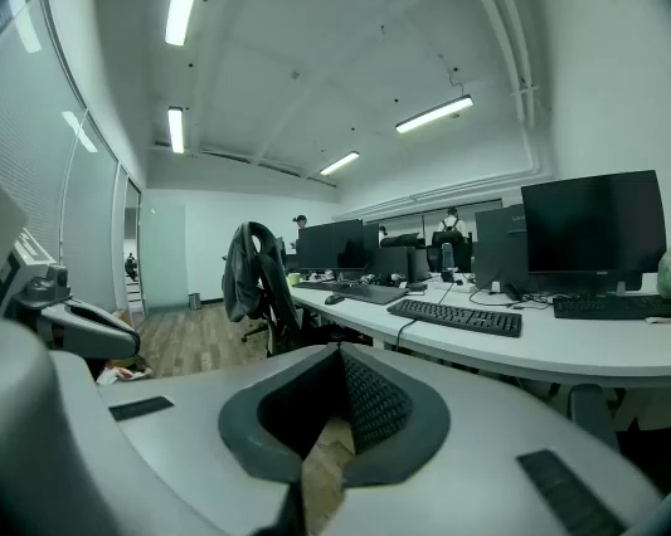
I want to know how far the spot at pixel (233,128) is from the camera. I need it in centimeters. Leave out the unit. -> 282.3
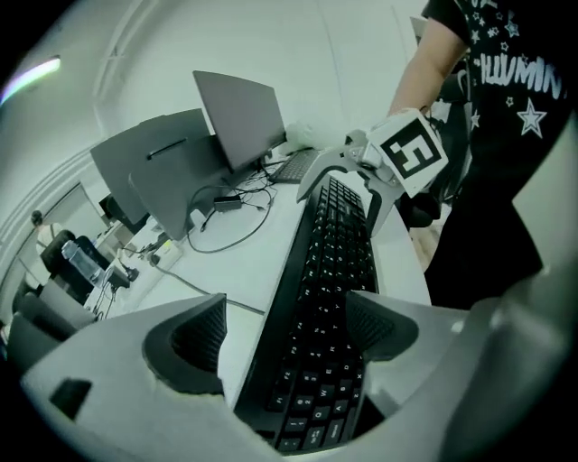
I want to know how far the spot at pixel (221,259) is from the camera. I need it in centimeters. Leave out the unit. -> 28.3
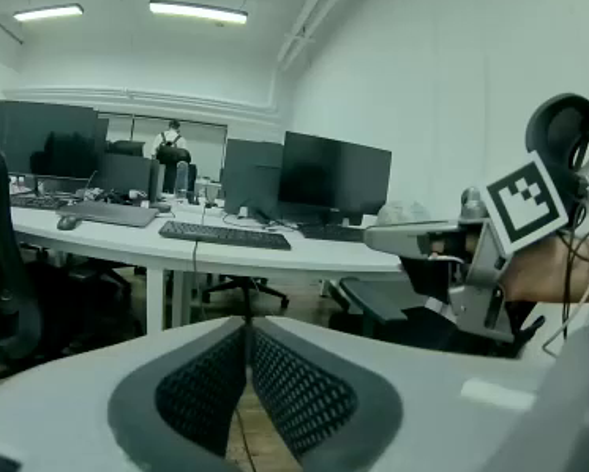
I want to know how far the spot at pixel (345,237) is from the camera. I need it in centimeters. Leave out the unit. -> 109.0
